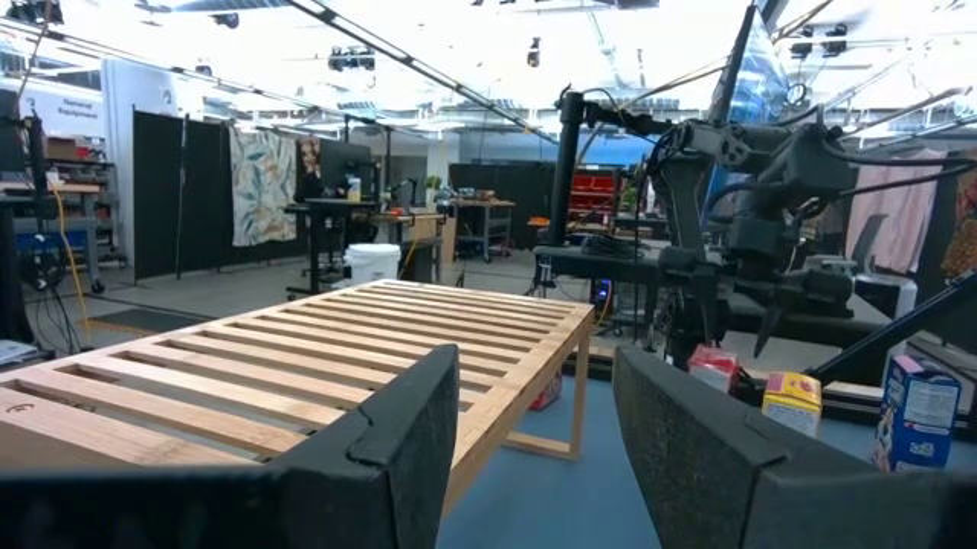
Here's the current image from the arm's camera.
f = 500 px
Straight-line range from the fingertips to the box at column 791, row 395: 38.8cm.
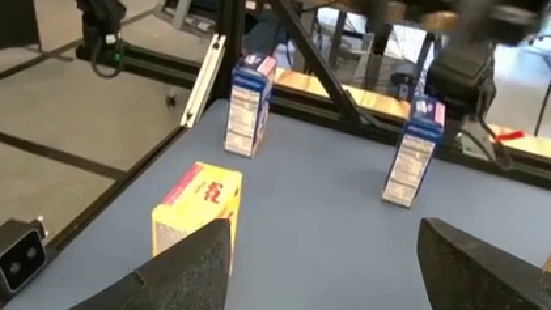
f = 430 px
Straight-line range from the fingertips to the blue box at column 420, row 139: 40.0cm.
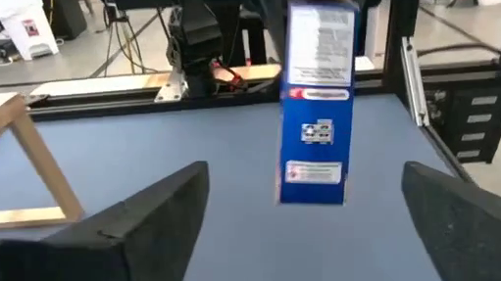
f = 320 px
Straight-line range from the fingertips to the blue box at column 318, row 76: 7.7cm.
